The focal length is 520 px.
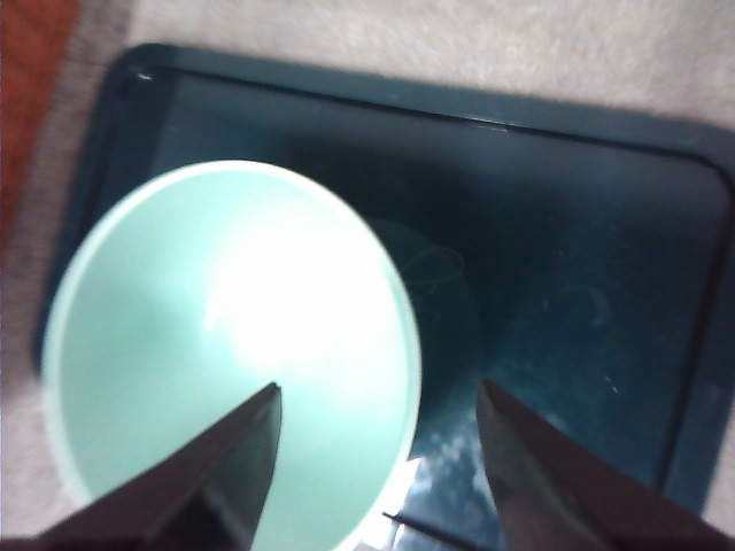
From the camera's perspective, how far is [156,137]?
0.743 ft

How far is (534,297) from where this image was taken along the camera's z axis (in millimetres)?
175

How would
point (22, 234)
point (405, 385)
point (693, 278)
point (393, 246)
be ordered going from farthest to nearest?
point (22, 234) → point (393, 246) → point (693, 278) → point (405, 385)

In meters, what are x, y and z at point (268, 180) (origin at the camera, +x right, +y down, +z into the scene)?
(-0.032, -0.028, 0.153)

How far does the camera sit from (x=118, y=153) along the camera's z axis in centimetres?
23.2

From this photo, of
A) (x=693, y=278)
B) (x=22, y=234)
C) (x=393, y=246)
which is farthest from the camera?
(x=22, y=234)

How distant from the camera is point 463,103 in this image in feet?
0.604

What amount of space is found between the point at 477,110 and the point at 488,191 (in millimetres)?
29

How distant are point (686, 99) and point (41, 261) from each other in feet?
0.898

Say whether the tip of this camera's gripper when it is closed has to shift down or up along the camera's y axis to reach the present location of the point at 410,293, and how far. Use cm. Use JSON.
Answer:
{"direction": "up", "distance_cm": 2.3}

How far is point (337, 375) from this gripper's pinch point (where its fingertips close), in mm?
72

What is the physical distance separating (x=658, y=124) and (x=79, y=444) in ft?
0.680

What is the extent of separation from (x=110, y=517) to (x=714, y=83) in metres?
0.196

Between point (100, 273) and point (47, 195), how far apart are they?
0.353 feet

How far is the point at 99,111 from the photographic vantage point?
23.5cm

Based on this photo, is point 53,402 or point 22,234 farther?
point 22,234

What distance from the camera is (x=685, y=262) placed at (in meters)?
0.162

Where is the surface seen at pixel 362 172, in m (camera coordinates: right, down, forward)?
(-0.005, -0.039, 0.196)

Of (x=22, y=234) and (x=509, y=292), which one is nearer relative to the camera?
(x=509, y=292)

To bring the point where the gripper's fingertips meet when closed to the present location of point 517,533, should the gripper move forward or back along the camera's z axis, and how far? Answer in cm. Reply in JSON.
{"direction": "back", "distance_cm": 2.6}

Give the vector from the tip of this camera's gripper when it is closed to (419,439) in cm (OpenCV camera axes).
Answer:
(1.4, 2.9, 6.1)

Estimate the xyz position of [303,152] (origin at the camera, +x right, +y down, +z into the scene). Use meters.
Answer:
(-0.029, -0.048, 0.204)

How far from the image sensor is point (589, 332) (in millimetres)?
169

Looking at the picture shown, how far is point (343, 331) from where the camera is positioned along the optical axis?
19.3 centimetres

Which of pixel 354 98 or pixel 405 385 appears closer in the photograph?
pixel 405 385

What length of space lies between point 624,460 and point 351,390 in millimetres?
92

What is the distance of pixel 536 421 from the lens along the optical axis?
99 mm
